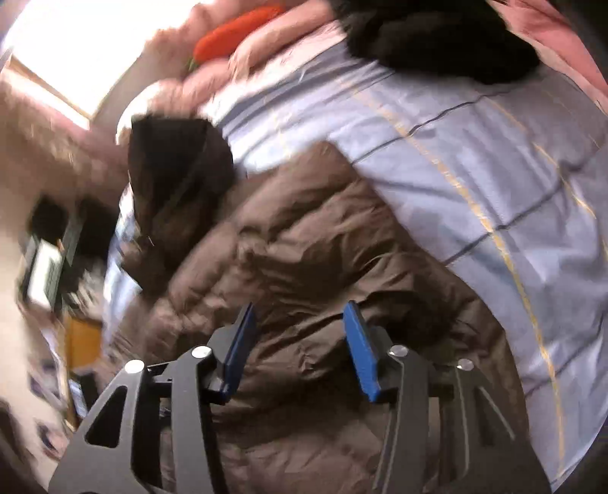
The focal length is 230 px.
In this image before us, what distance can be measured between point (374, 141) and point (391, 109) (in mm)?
83

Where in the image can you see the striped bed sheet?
(494, 152)

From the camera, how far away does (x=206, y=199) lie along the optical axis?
1.004 feet

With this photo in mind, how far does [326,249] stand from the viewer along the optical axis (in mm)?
173

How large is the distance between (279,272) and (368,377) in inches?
4.80

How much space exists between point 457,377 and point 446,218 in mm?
213

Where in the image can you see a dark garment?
[437, 38]

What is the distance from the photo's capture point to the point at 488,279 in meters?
0.18

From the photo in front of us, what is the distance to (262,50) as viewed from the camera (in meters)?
0.67

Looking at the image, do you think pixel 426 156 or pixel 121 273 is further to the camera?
pixel 121 273

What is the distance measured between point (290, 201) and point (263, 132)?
14.10 inches

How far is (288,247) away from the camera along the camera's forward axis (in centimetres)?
18.3

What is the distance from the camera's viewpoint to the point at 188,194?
29.7 cm

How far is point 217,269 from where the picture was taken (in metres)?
0.21

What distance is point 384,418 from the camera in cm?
15.0

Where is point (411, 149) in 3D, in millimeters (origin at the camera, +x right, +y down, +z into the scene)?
(153, -135, 275)

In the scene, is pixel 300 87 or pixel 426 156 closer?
pixel 426 156

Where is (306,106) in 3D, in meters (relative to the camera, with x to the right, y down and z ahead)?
(0.012, -0.304, 0.435)

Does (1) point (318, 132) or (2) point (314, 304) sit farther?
(1) point (318, 132)
